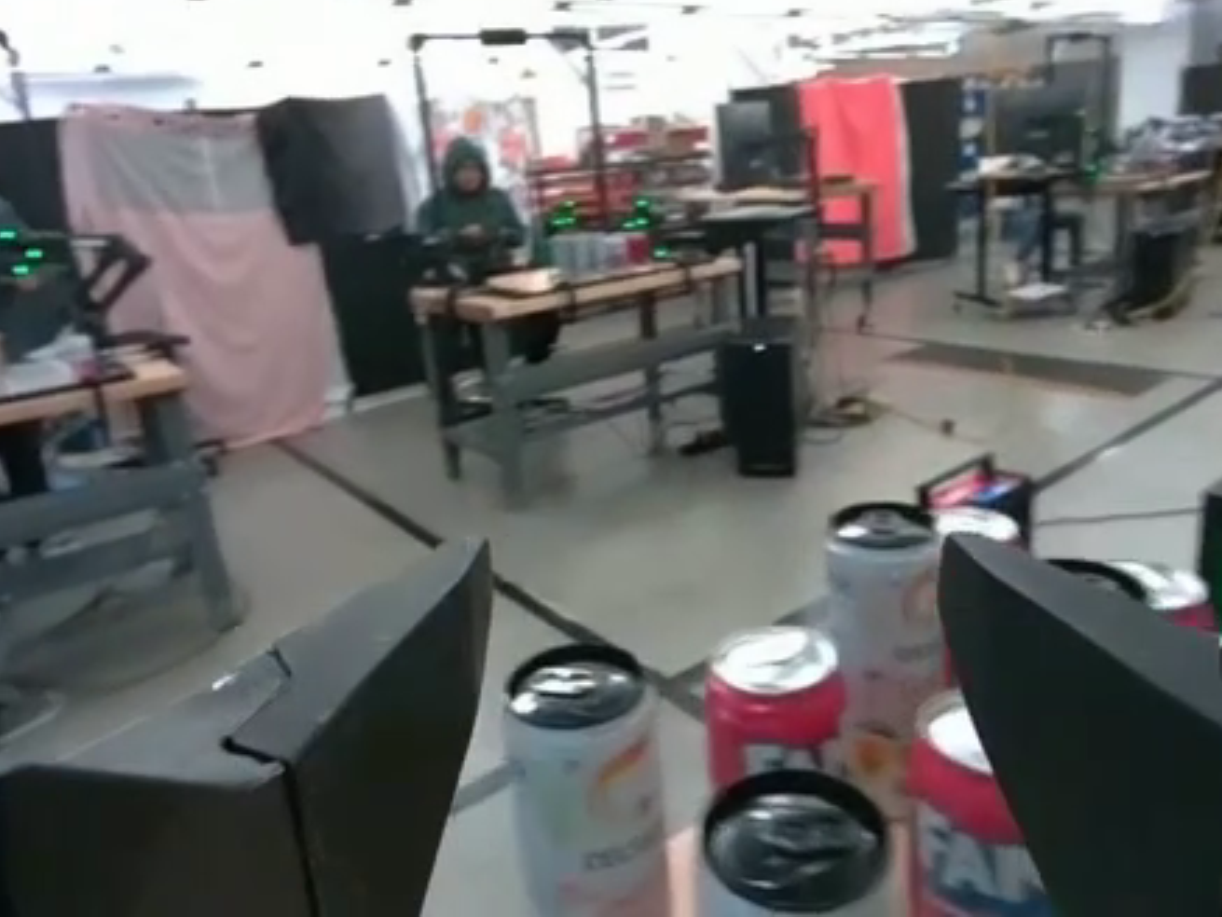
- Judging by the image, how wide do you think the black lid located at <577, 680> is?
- around 5.1 centimeters
